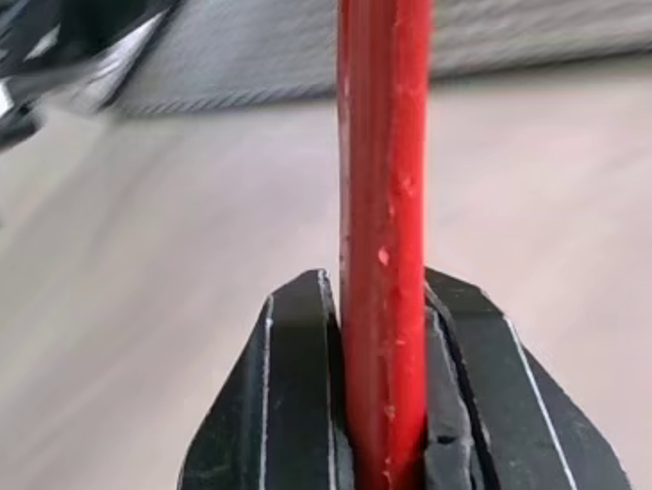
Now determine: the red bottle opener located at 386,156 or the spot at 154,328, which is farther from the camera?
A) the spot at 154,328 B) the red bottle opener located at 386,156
A
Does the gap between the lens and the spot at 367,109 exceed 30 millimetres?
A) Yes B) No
A
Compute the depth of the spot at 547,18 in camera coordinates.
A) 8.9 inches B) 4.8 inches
A
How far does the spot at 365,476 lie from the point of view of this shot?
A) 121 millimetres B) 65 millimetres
B
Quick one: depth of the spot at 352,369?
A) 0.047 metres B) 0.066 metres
B
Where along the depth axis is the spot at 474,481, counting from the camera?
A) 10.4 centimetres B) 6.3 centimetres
B
